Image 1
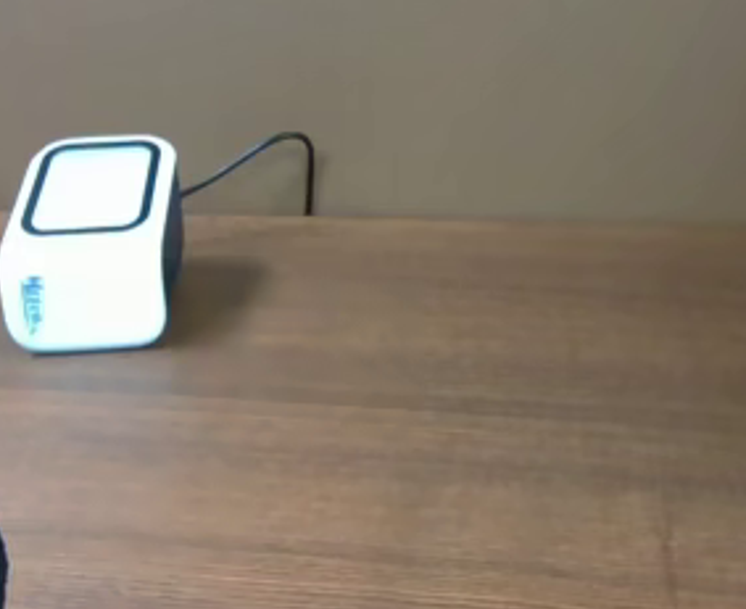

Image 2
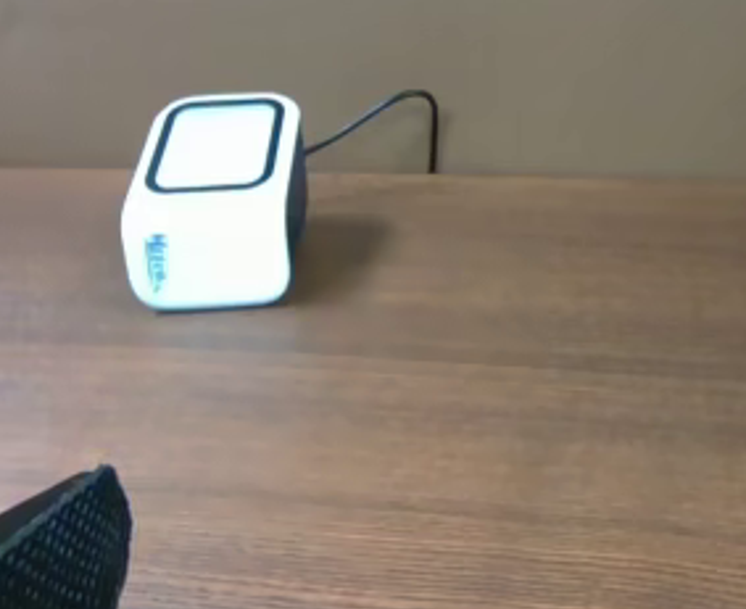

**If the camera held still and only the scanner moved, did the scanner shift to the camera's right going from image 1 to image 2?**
yes

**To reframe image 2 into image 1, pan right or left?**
right

